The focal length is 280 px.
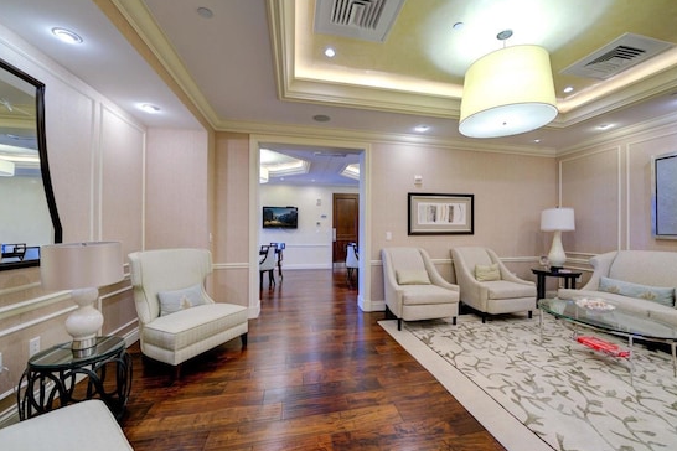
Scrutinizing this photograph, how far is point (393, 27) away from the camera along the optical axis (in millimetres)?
2300

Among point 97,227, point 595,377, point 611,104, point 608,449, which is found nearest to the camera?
point 608,449

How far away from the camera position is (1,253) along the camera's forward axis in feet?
5.73

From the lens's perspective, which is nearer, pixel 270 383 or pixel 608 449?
pixel 608 449

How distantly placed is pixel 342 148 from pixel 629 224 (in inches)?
160

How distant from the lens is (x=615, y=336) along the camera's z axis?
2.94 m

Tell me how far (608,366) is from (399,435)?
2094 mm

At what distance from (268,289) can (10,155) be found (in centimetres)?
422

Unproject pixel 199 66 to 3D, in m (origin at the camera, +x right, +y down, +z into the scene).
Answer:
(-1.18, -1.36, 2.50)

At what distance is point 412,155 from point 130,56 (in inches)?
132

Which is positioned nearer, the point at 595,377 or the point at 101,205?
the point at 595,377

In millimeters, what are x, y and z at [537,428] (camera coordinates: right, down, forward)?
(1220, 1239, 1603)

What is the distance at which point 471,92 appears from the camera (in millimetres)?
2263

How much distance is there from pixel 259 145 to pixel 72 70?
1920 mm

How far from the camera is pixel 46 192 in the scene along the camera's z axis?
2033mm

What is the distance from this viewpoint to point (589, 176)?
406 centimetres

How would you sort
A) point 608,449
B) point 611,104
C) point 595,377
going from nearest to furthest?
point 608,449, point 595,377, point 611,104

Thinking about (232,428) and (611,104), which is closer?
(232,428)

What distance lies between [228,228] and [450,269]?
10.7 ft

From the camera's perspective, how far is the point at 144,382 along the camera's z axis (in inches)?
90.3

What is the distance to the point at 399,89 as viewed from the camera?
3.23 meters

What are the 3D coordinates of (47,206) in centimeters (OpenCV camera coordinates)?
(-198, -13, 205)

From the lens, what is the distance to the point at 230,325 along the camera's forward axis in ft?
8.82
